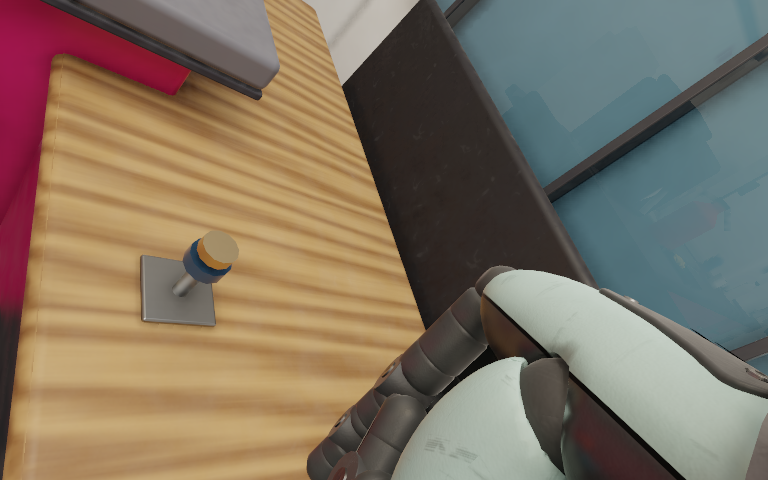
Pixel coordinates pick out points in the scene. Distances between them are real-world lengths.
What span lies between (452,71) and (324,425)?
2.615ft

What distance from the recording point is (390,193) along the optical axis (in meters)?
1.125

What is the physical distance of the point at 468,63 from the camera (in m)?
1.049

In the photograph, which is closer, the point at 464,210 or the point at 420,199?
the point at 464,210

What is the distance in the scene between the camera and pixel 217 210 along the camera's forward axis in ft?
2.329

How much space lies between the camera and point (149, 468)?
0.461 metres

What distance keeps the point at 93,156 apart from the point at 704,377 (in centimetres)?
70.1

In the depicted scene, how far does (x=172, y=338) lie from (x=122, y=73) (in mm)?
435

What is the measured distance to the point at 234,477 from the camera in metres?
0.513

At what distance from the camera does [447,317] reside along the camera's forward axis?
0.408ft

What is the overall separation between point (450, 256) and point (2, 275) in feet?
2.590

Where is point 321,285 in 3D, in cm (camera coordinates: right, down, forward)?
(-10.3, 7.5, 78.0)

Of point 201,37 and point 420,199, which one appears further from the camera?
point 420,199

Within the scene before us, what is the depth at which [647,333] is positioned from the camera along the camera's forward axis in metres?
0.071

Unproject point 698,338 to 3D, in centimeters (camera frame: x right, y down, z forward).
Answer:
(4.7, 1.5, 7.0)

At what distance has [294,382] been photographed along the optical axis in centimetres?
63.6

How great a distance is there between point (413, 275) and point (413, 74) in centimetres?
49.6

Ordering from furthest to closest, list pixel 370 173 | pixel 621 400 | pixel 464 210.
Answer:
1. pixel 370 173
2. pixel 464 210
3. pixel 621 400

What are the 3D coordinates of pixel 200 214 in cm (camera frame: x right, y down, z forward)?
(-26.5, -3.7, 68.2)

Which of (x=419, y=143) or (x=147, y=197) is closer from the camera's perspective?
(x=147, y=197)

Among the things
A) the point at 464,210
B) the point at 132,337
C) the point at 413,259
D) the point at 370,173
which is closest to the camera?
the point at 132,337

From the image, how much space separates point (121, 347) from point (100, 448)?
0.338 ft

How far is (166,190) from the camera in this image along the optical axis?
2.175 feet
